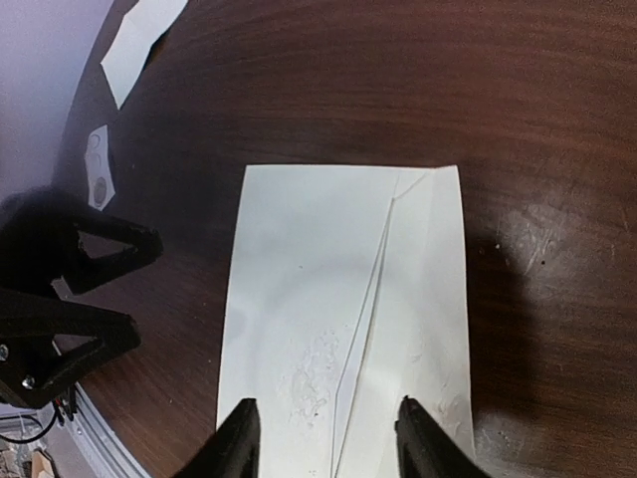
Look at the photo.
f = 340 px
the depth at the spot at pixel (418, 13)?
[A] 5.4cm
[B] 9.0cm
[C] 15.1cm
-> C
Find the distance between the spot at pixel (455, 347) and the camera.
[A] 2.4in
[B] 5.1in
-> B
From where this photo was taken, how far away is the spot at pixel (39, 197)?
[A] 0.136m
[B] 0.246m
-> A
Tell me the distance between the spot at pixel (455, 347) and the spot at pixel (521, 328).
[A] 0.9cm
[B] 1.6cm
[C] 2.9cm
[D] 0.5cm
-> C
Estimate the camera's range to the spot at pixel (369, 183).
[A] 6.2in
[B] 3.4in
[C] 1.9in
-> A
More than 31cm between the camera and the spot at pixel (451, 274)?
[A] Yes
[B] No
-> B
